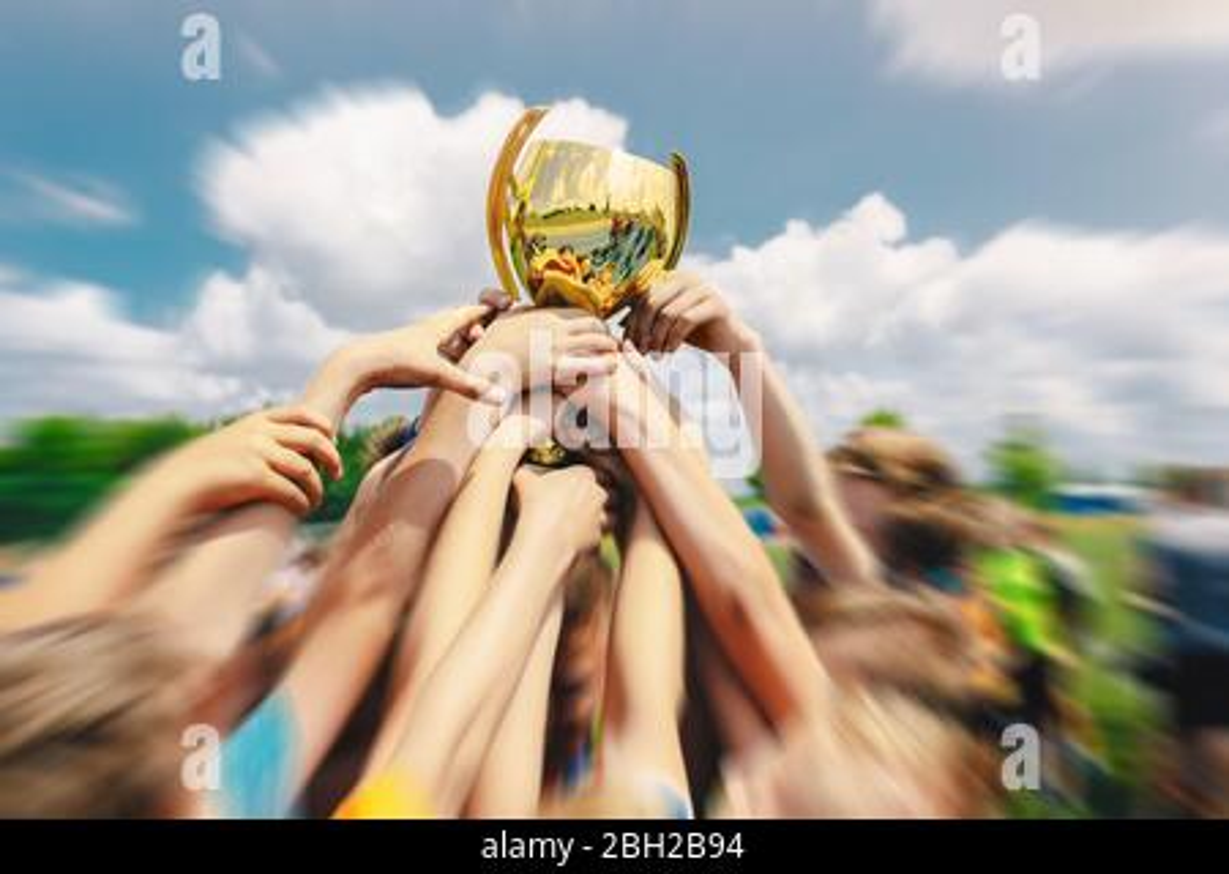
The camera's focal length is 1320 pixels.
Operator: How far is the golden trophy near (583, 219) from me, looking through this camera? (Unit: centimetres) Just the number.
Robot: 116.0
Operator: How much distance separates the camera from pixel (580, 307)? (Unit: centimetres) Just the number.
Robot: 119.6
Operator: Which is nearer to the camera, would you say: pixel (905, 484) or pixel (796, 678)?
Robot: pixel (796, 678)
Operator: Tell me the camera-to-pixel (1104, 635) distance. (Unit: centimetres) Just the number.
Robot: 121.9
